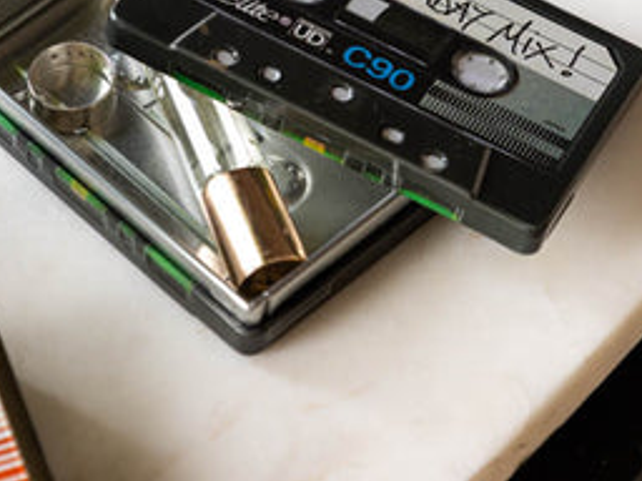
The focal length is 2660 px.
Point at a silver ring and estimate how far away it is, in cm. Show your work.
Location: (71, 86)
Opposite edges: (53, 46), (91, 129)
Apparent size = sqrt((91 - 53)**2 + (129 - 46)**2) = 91 px
True size ~ 2.0 cm
Depth = focal length * true size / apparent size = 2660 * 2.0 / 91 = 58.5 cm
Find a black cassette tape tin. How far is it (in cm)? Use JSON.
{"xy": [382, 51], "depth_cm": 57.6}
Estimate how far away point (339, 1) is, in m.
0.58
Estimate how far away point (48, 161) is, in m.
0.56
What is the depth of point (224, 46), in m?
0.57
